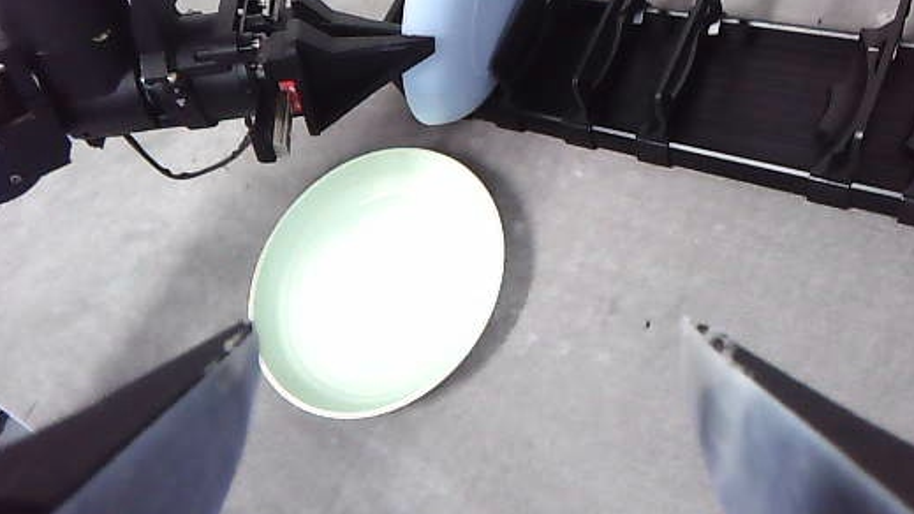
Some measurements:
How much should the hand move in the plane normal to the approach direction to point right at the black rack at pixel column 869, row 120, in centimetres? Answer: right: 21.4 cm, down: 5.2 cm
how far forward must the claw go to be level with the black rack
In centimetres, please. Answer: approx. 31.1 cm
